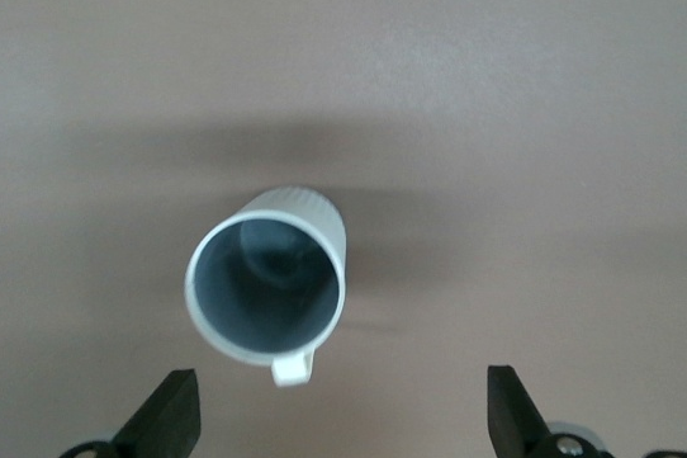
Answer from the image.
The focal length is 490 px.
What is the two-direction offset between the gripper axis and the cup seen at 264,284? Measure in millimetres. 65 mm to the left and 22 mm down
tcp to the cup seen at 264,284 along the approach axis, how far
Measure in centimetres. 17.8 cm
